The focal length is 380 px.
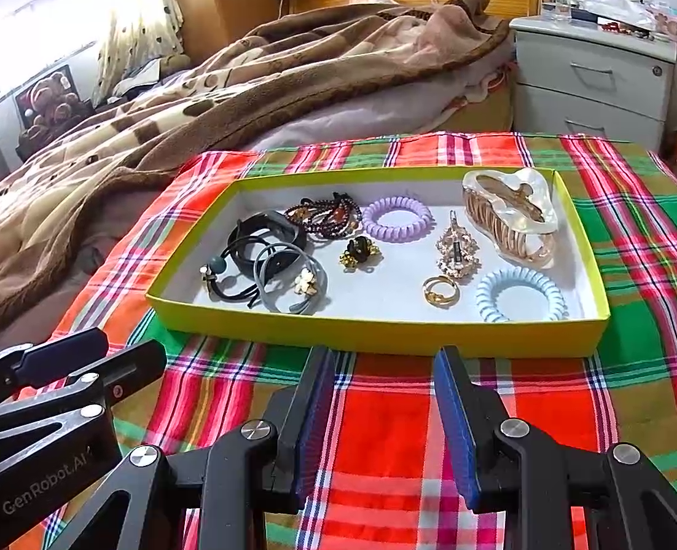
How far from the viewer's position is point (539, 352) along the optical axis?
0.564 ft

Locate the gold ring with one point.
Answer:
[440, 290]

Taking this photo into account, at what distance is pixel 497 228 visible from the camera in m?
0.22

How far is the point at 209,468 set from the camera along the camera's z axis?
65 millimetres

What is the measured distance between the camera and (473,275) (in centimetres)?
22.8

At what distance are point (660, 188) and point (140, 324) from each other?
46.0 centimetres

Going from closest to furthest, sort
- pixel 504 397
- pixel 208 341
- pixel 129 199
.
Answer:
pixel 504 397, pixel 208 341, pixel 129 199

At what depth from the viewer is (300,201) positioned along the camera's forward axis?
31.7 centimetres

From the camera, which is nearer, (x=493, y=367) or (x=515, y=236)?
(x=493, y=367)

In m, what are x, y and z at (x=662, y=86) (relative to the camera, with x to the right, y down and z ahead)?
(0.649, -0.386, 0.484)

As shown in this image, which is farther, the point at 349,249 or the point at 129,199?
the point at 129,199

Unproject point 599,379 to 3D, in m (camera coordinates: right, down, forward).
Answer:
(0.133, 0.056, 0.156)

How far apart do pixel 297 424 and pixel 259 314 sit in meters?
0.12

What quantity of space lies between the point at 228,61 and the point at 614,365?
1396 mm

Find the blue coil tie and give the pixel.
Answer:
[518,293]

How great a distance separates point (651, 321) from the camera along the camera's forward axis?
0.546 feet

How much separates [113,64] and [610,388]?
2669mm

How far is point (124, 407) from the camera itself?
20.6 centimetres

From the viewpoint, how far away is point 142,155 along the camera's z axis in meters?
0.61
